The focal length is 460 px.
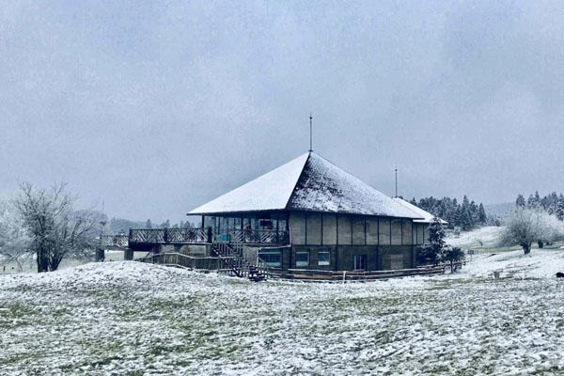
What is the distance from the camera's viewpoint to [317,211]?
39531 millimetres

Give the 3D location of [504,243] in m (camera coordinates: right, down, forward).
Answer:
(35.92, 9.04, 73.56)

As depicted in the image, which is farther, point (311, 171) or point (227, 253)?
point (311, 171)

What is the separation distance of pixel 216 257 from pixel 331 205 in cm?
1215

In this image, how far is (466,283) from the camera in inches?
1286

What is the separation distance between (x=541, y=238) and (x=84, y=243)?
63.3 metres

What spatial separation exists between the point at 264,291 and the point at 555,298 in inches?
536

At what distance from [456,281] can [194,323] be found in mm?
25010

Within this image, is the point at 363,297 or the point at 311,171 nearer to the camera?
the point at 363,297

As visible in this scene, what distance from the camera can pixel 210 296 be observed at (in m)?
22.6

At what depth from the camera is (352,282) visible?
115 feet

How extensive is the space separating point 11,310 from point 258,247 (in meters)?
19.3

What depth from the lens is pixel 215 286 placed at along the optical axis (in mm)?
25891

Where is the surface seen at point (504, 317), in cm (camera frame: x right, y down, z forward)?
(680, 395, 1393)

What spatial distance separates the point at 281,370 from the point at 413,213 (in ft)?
138

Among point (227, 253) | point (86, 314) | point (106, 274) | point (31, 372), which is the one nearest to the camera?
point (31, 372)

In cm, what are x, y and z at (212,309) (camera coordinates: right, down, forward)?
(-303, 534, 1998)

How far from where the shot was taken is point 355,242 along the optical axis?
1706 inches

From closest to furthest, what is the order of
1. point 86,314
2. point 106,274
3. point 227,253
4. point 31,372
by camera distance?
point 31,372, point 86,314, point 106,274, point 227,253

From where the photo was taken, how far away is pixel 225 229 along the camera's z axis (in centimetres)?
4462

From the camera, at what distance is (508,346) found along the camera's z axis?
10.6 meters

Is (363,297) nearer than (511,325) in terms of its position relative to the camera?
No

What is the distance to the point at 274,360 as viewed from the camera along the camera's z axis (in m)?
11.7
